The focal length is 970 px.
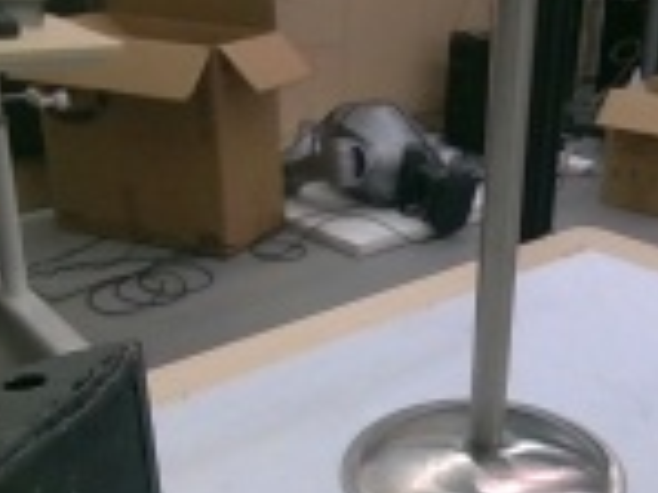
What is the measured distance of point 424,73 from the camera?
356.5cm

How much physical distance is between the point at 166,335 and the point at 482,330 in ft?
5.58

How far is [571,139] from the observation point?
11.697ft

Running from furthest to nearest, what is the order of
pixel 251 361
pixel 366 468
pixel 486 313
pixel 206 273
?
1. pixel 206 273
2. pixel 251 361
3. pixel 366 468
4. pixel 486 313

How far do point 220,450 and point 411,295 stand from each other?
247 mm

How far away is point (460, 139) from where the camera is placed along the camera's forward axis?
11.301ft

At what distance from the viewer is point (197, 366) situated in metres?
0.62

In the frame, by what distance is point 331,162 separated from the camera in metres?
2.83

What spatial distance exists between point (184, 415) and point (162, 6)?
2204 millimetres

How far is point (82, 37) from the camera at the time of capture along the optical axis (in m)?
1.77

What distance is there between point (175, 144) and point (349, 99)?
1.00 meters

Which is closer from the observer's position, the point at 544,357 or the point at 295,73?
the point at 544,357

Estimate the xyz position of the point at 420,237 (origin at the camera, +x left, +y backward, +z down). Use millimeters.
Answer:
(-249, -2597, -23)

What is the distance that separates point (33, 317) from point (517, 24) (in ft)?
5.85

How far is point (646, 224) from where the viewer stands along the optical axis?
2.88 meters

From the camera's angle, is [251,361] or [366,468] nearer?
[366,468]

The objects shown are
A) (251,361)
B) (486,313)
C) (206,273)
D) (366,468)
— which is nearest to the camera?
(486,313)

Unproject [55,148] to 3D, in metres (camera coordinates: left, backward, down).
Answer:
(0.669, -2.641, -0.239)

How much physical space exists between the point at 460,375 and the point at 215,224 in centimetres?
195.1

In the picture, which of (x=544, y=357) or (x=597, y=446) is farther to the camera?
(x=544, y=357)

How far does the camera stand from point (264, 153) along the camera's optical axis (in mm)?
2601

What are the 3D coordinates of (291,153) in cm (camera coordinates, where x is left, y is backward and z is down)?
(9.7, -294.0, -26.9)

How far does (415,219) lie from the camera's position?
2.69 meters
